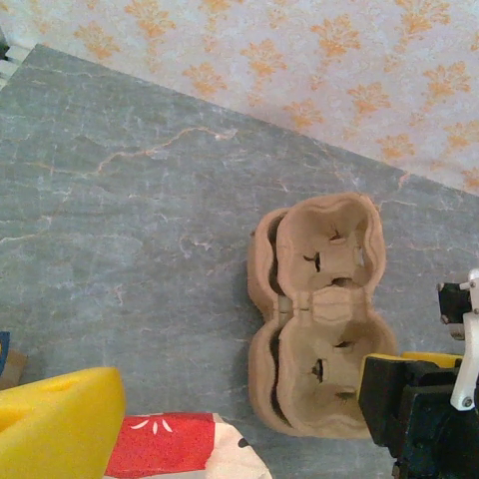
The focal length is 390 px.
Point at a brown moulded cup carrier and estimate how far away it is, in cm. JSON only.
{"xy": [316, 251], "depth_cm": 40.0}
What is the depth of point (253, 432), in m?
0.40
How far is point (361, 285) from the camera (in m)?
0.37
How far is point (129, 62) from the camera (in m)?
0.53
